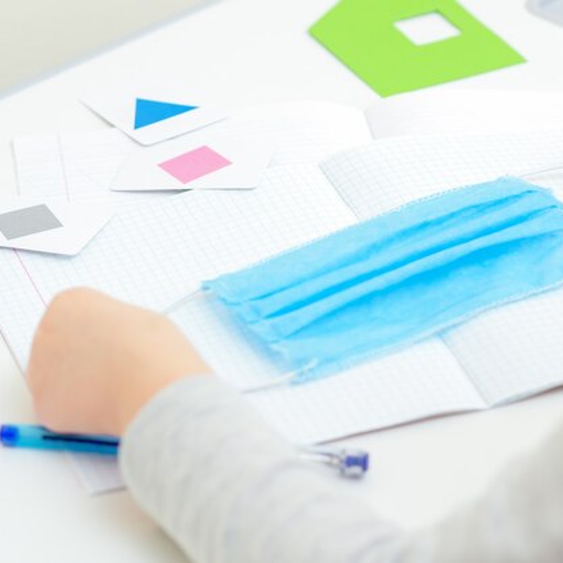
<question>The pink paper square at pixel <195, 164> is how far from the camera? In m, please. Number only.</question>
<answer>0.975</answer>
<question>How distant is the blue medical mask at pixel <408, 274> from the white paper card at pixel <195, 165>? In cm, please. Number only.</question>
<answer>14.6</answer>
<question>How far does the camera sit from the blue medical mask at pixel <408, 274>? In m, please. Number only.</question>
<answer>0.893</answer>
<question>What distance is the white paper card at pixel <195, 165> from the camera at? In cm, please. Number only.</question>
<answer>97.4</answer>
